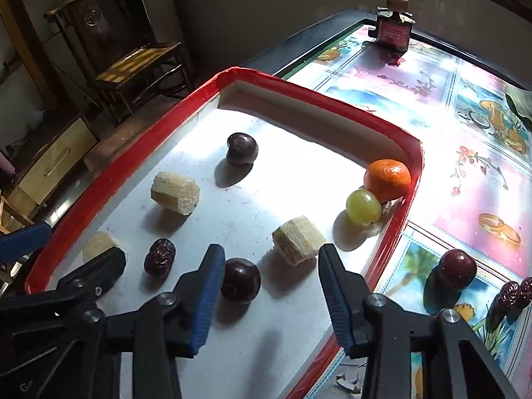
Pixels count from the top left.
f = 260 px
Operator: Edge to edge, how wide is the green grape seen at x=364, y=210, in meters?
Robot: 0.022 meters
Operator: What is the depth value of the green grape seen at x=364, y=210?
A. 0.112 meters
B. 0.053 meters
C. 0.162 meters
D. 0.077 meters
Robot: C
